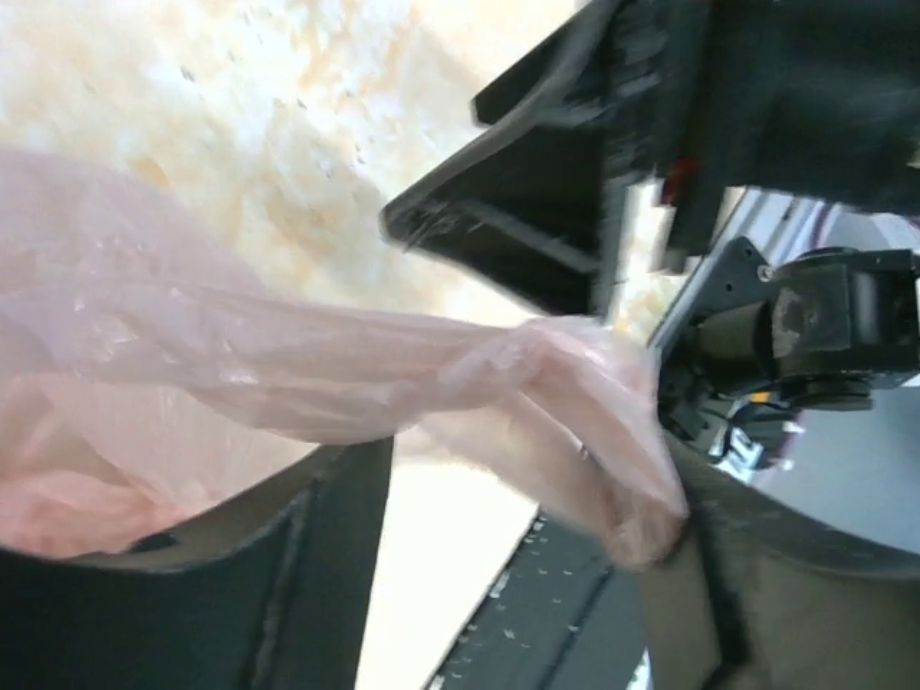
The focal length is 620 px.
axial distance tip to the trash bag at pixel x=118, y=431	2.5 inches
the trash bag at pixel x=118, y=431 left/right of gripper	left
